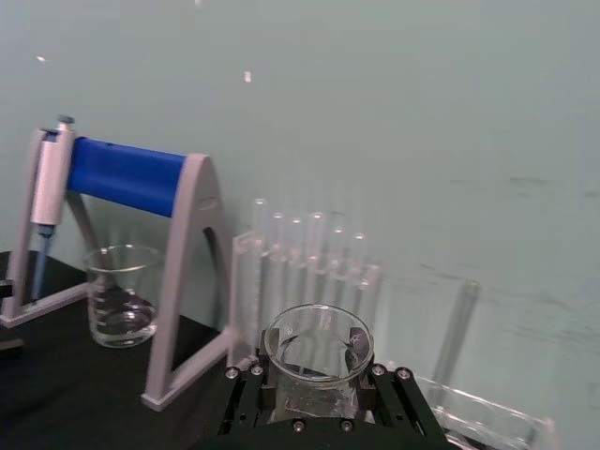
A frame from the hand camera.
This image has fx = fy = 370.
Which one is closer to the lens, the surface at (159, 257) or the surface at (425, 337), in this image? The surface at (425, 337)
The surface at (440, 347) is how far from the camera? Roughly is fine. Say it as you would aloud. Fifteen inches
What is the depth value of the surface at (245, 172)? Roughly is fine. Say it as you would aloud. Eighteen inches
which one closer to camera, the surface at (250, 345) or the surface at (25, 98)? The surface at (250, 345)
